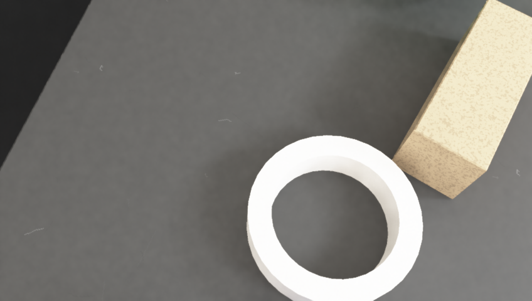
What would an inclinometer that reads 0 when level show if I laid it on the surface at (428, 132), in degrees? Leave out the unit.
1
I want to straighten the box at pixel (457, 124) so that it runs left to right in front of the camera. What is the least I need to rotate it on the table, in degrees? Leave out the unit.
58
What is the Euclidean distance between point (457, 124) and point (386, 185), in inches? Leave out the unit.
2.2
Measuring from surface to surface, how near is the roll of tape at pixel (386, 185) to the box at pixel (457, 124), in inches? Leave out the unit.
0.4
